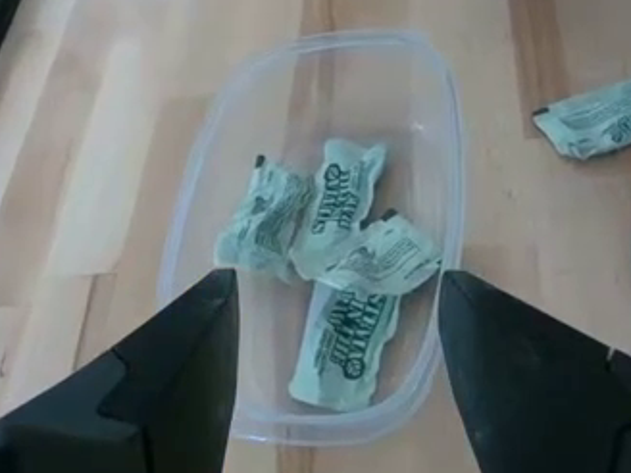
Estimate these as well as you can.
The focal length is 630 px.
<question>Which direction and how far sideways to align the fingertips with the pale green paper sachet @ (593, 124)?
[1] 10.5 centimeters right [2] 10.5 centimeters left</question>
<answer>1</answer>
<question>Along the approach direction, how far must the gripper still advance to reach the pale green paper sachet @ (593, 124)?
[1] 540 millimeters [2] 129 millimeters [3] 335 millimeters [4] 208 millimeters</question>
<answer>2</answer>
